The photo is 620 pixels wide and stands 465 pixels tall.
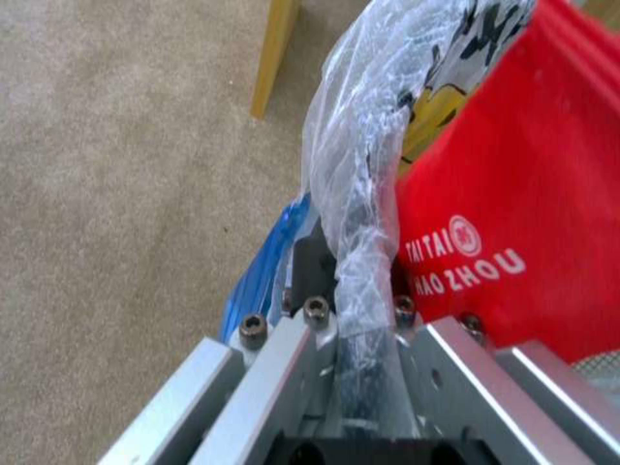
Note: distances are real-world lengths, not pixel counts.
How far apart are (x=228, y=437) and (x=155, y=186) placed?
48.6 cm

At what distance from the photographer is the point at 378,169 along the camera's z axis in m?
0.11

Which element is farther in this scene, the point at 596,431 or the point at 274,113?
the point at 274,113

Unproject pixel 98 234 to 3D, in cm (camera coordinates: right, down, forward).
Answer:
(-28.6, 0.0, 42.8)

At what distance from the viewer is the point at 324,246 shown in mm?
124

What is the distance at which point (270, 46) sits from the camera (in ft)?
1.72

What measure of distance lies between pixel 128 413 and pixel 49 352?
102 millimetres

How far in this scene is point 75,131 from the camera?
0.48 meters

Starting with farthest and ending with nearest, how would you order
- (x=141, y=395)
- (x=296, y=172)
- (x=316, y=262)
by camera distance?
(x=296, y=172) → (x=141, y=395) → (x=316, y=262)

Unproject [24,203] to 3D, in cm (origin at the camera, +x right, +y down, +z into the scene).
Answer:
(-37.4, -2.9, 41.2)

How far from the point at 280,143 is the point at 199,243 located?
227 mm

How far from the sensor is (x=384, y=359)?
0.10 m

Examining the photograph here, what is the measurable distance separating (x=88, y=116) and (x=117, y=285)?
0.761 feet

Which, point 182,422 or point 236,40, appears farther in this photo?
point 236,40

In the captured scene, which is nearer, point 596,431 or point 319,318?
point 596,431

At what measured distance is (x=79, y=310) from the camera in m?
0.38

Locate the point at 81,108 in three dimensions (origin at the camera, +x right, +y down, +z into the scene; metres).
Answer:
(-0.363, -0.150, 0.501)

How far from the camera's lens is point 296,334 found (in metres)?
0.09

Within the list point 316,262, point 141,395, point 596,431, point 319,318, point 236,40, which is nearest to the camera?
point 596,431

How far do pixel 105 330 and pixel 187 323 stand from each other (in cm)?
9.4

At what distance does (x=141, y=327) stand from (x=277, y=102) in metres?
0.42

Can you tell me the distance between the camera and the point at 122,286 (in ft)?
1.35

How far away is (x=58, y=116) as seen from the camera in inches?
18.99
